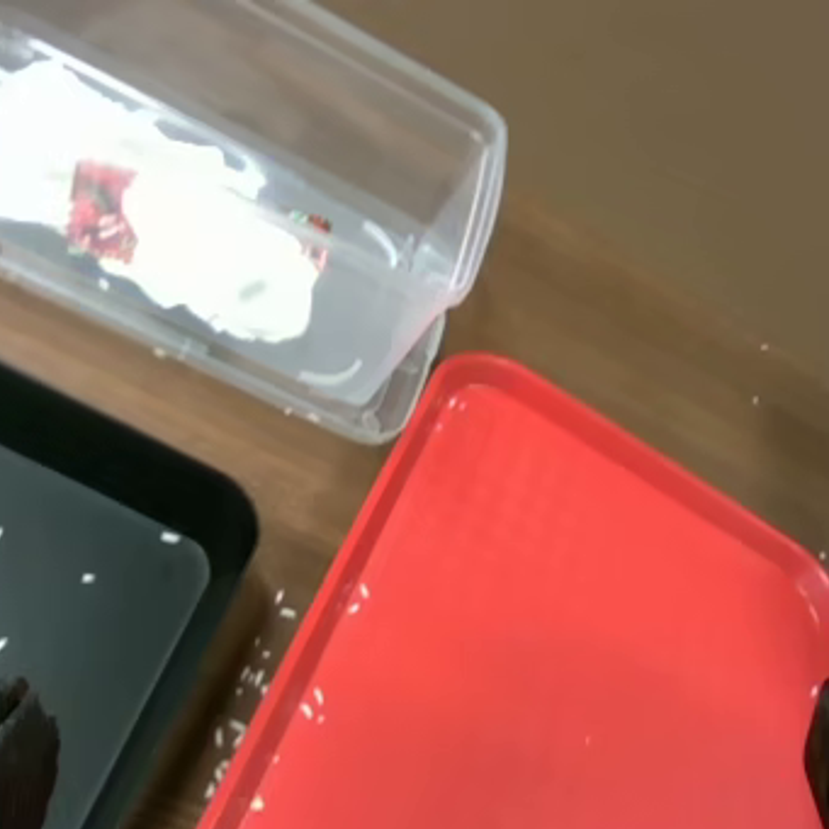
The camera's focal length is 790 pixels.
The black tray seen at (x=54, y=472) right of the gripper? Answer: no
Determine the axial distance between the fingertips and the black tray. In centimetres, please. Answer: about 21.2 cm
